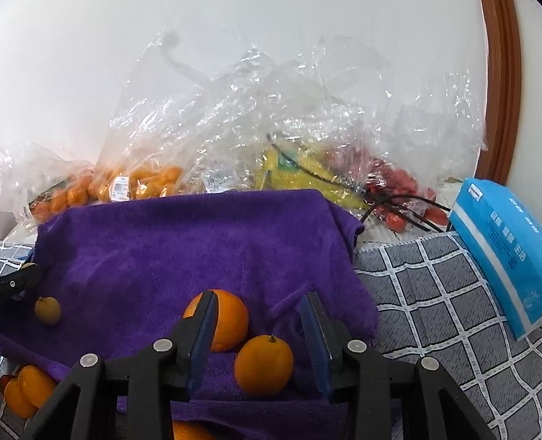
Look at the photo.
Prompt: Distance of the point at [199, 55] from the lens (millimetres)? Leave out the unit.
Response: 307

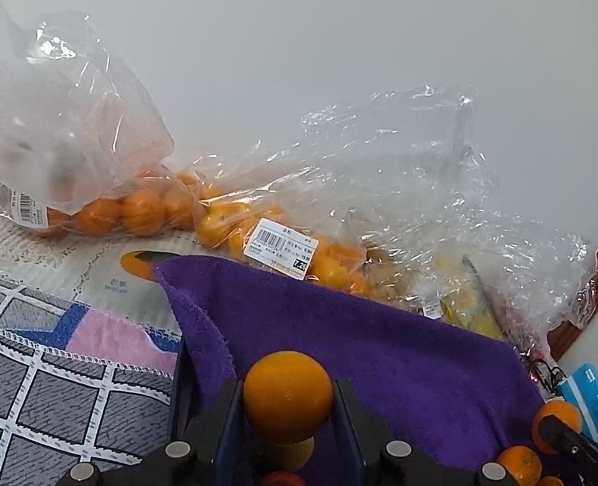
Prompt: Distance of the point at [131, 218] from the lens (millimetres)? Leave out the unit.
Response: 242

